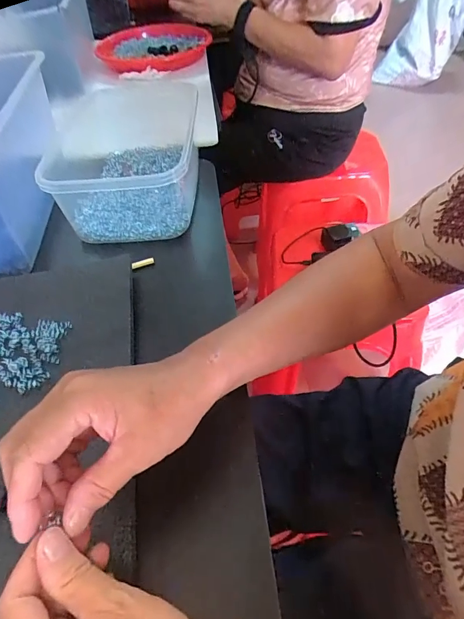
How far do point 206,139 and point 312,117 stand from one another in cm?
42.1

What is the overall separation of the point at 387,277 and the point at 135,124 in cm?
53.2

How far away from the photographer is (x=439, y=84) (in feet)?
7.77

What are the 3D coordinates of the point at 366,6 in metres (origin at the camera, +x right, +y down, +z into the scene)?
(0.238, -0.536, 0.710)

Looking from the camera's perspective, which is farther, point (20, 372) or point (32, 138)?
point (32, 138)

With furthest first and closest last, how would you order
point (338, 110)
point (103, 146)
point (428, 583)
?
point (338, 110) > point (103, 146) > point (428, 583)

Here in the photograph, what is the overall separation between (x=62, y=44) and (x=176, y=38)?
12.85 inches

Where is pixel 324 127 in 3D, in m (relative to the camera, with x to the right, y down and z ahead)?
(0.213, -0.417, 0.924)

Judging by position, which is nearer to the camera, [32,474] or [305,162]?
[32,474]

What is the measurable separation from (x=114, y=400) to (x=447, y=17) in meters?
2.89

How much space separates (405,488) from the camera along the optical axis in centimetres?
37.1

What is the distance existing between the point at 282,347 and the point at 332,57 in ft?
2.46

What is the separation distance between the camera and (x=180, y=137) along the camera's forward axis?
2.328ft

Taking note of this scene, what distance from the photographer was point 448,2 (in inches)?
86.09

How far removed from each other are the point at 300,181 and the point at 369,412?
0.75 metres

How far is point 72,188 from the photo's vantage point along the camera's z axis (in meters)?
0.41

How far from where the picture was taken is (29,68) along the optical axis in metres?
0.52

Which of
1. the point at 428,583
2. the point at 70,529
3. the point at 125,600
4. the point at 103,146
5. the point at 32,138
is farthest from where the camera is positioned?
the point at 103,146

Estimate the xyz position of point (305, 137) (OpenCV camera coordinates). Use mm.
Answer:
(170, -398, 930)

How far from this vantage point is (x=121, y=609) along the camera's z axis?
187mm

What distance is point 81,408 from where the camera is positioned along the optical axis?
21.8 cm

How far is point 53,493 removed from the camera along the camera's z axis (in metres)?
0.23
